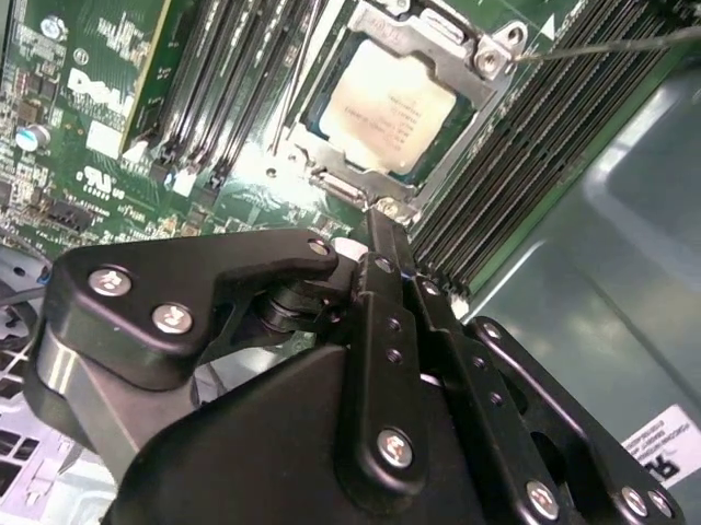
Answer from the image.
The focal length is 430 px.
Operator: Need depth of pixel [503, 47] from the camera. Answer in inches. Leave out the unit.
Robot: 6.4
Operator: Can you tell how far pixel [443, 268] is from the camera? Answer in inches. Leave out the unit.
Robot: 8.3
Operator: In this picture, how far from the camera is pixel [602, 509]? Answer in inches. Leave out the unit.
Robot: 3.1
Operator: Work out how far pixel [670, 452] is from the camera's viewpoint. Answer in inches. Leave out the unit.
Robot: 4.6
